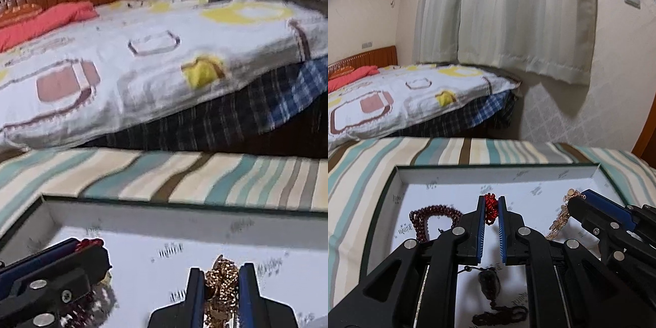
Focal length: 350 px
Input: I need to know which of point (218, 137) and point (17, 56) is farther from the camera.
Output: point (17, 56)
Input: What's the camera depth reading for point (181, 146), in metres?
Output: roughly 0.699 m
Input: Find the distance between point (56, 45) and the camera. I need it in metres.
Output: roughly 1.085 m
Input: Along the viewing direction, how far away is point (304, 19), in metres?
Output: roughly 0.723 m
